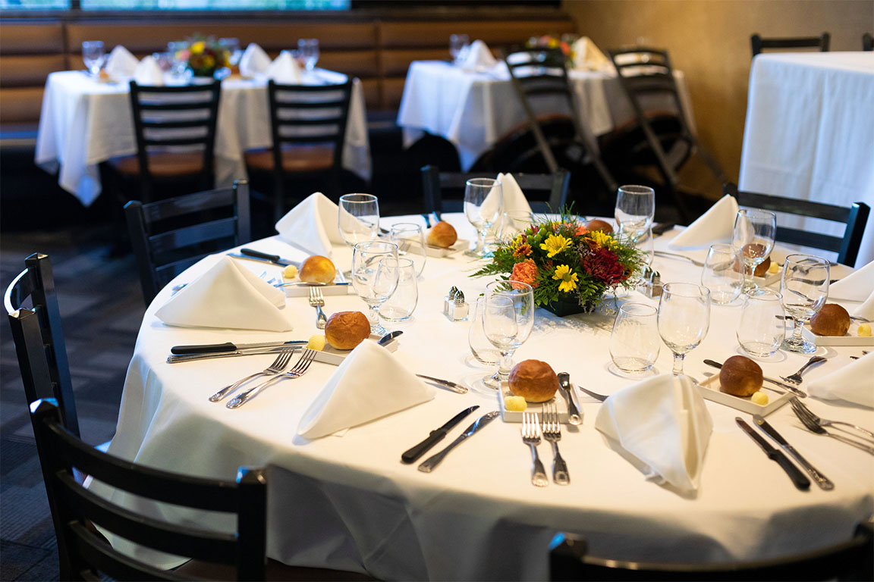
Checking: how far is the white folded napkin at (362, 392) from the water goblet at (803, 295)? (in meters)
0.825 meters.
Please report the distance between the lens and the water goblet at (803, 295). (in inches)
81.9 inches.
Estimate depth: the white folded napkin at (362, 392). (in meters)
1.767 meters.
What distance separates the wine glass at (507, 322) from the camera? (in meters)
1.840 meters.
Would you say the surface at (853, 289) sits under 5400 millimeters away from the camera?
Yes.
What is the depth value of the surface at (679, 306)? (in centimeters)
185.3 centimeters.
